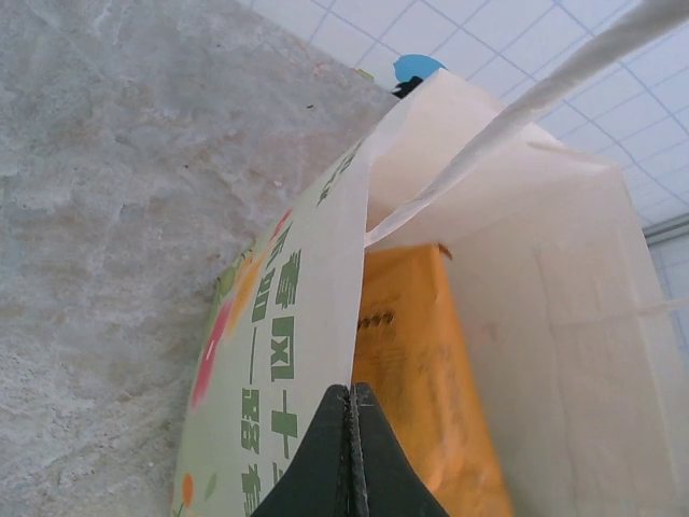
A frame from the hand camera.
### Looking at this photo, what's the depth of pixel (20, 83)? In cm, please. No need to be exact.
In camera coordinates, pixel (20, 83) has a depth of 32 cm.

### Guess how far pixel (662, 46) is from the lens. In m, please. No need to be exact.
In camera coordinates, pixel (662, 46) has a depth of 0.51 m.

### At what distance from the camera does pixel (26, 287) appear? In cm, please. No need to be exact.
From the lens, pixel (26, 287) is about 28 cm away.

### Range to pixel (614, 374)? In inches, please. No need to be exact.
From where the picture was taken, pixel (614, 374) is about 7 in away.

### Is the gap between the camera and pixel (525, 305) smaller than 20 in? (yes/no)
yes

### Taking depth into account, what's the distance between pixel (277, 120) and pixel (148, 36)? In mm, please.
As the crow flies, pixel (277, 120) to pixel (148, 36) is 140 mm.

